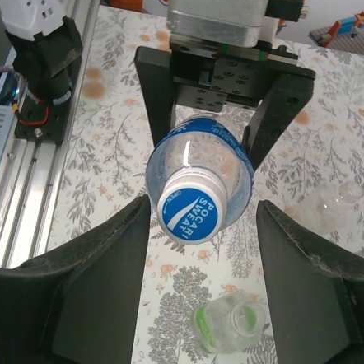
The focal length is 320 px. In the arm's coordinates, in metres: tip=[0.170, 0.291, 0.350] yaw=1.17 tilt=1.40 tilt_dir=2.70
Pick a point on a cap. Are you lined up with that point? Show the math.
Cap: at (189, 207)
Where the gripper would land if lowered straight down: (203, 206)
Offset right in the image ≈ -0.009 m
Offset up in the image ≈ -0.005 m
Image right, in the arm's axes = (cos(yaw), sin(yaw)) = (cos(1.17), sin(1.17)) = (0.390, 0.921)
Image up, in the arm's axes = (-sin(yaw), cos(yaw)) = (-0.921, 0.390)
Move = offset right * image right + offset up * image up = -0.009 * (0.390, 0.921) + (-0.005) * (-0.921, 0.390) = (0.001, -0.010) m
Goal = tip + move = (0.170, 0.291) + (0.001, -0.010) = (0.171, 0.281) m
Distance to move = sqrt(0.001^2 + (-0.010)^2) = 0.010 m
Lined up (within 0.02 m)? 0.010 < 0.02, so yes
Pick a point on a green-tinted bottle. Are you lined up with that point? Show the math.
Green-tinted bottle: at (226, 323)
Where the gripper would land if lowered straight down: (203, 206)
Offset right in the image ≈ 0.074 m
Offset up in the image ≈ -0.033 m
Image right, in the arm's axes = (cos(yaw), sin(yaw)) = (cos(1.17), sin(1.17)) = (0.390, 0.921)
Image up, in the arm's axes = (-sin(yaw), cos(yaw)) = (-0.921, 0.390)
Move = offset right * image right + offset up * image up = 0.074 * (0.390, 0.921) + (-0.033) * (-0.921, 0.390) = (0.059, 0.055) m
Goal = tip + move = (0.170, 0.291) + (0.059, 0.055) = (0.229, 0.346) m
Distance to move = sqrt(0.059^2 + 0.055^2) = 0.081 m
Lined up (within 0.02 m)? 0.081 >= 0.02, so no
